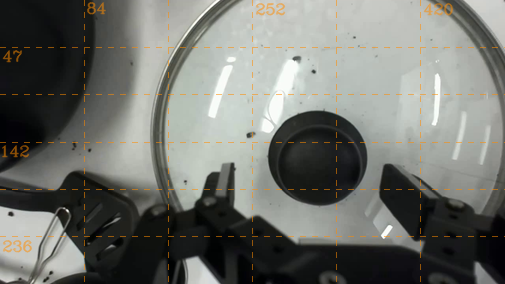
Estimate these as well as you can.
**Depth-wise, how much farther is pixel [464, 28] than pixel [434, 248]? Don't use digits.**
ninety-five millimetres

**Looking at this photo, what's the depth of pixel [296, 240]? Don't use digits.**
two hundred twenty-four millimetres

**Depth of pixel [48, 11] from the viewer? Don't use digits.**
one hundred seventy millimetres

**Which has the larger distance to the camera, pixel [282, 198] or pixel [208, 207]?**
pixel [282, 198]

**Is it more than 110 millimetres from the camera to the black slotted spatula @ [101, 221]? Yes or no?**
yes

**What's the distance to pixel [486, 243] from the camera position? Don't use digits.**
one hundred fourteen millimetres

